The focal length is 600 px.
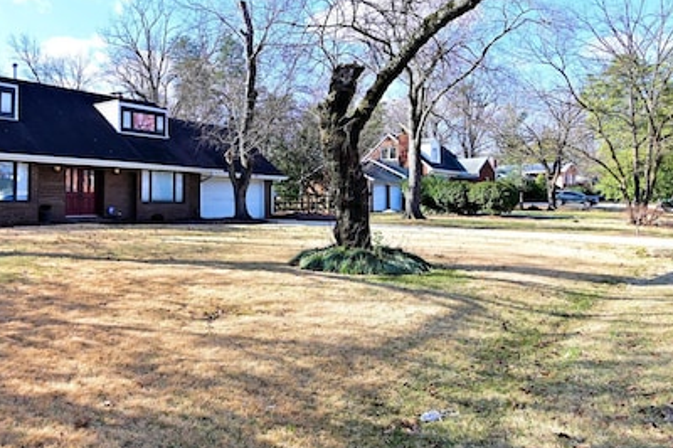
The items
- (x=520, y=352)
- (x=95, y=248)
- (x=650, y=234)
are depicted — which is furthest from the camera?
(x=650, y=234)

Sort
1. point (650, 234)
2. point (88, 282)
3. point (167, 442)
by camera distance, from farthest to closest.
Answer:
1. point (650, 234)
2. point (88, 282)
3. point (167, 442)

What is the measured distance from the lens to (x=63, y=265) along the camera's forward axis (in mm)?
9790

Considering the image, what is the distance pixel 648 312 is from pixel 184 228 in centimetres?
1468

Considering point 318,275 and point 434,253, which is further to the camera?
point 434,253

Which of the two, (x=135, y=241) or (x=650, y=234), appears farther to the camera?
(x=650, y=234)

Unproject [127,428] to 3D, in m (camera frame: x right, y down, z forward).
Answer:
(-1.35, 1.31, 3.84)

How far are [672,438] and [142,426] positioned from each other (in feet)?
11.4

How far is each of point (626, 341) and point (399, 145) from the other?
45.4 meters

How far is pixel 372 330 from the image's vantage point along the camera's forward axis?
21.8 ft

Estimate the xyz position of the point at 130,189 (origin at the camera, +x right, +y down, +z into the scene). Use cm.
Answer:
(-852, -142, 2406)

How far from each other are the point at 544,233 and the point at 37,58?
37.3m

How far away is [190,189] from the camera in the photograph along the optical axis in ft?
88.7

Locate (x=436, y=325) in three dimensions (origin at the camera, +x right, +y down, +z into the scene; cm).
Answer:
(111, 114, 709)

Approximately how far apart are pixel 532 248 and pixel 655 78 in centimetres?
1363

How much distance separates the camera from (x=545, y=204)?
5754 centimetres

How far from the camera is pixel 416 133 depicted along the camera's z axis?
30860mm

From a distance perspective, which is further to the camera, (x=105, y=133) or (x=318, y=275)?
(x=105, y=133)

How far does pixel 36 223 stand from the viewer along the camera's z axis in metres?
19.9

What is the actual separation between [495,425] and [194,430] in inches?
82.5

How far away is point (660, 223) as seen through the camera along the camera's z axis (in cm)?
2825

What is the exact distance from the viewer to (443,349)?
6259mm

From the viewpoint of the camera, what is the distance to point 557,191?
6314 cm
